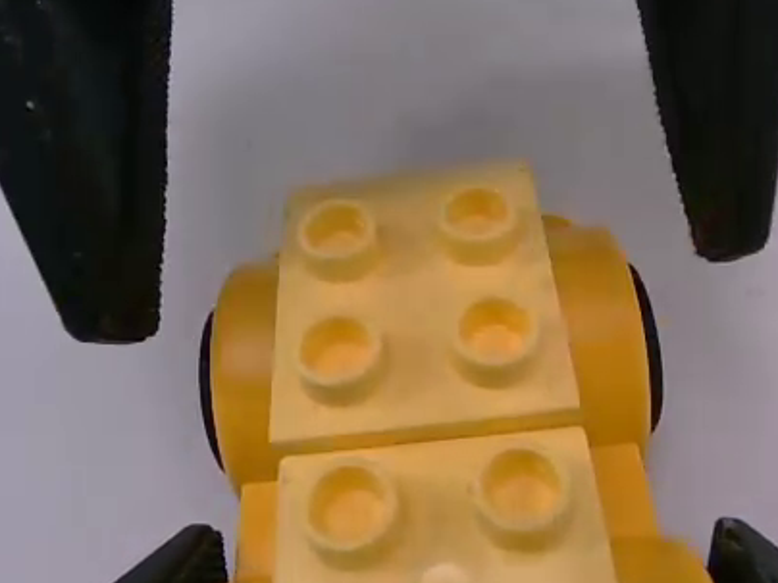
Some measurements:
How far off is the studded yellow block at (420, 320) from the hand's fingertips in centimetres? A rough figure will do. -> 3 cm
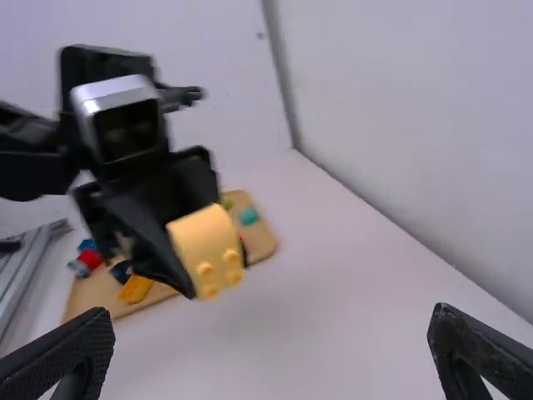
How far off is the yellow block at (204, 237) from the hand's fingertips in centimetres? A rough figure will do. -> 9 cm
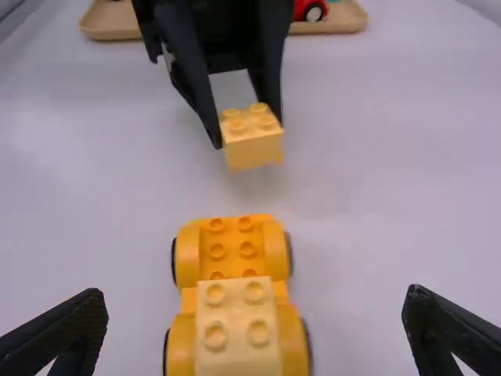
How far off is the red car from the hand's fingertips in centimetres? A rough figure will do. -> 41 cm
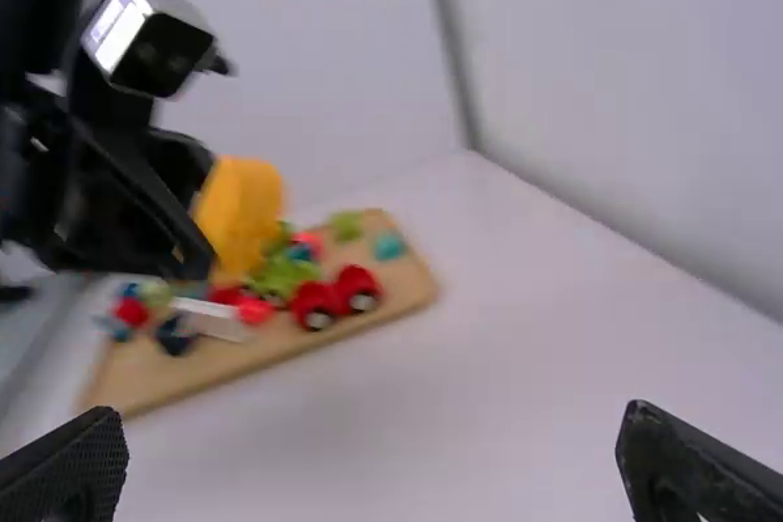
How far off is the red car from the hand's fingertips in centimetres? A rough figure will do. -> 42 cm
